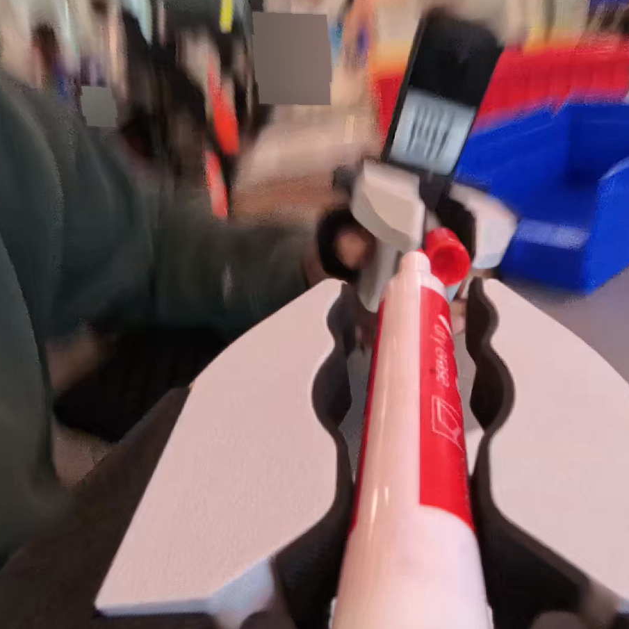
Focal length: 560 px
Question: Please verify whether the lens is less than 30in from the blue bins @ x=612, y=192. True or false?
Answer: true

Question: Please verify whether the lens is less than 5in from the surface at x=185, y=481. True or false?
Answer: true

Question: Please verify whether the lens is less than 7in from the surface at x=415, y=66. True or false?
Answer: false

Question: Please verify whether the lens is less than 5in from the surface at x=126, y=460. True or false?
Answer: true

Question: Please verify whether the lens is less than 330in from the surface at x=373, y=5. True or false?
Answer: true

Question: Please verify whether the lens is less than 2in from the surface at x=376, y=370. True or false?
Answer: false

